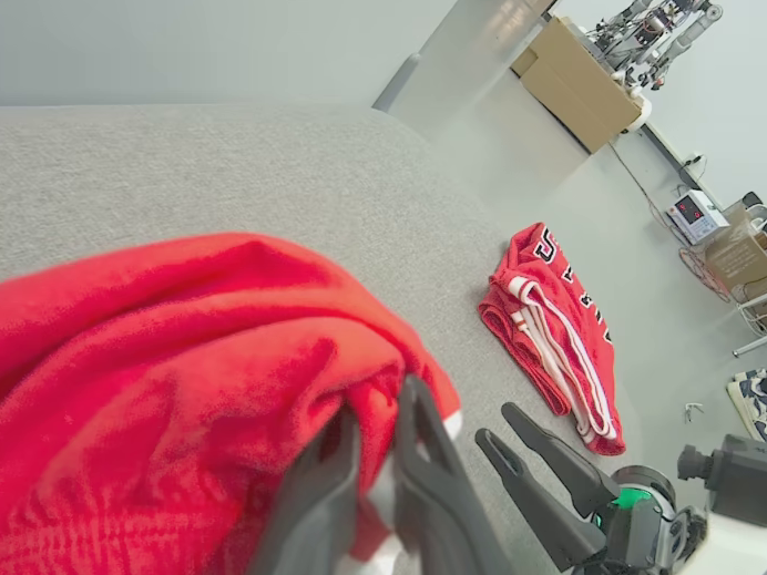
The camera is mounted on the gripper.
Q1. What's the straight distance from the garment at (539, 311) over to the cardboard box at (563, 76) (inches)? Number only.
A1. 99.3

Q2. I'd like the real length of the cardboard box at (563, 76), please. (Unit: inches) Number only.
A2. 22.9

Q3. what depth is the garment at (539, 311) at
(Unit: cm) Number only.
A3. 45.3

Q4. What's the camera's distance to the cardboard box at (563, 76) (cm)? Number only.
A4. 247.8

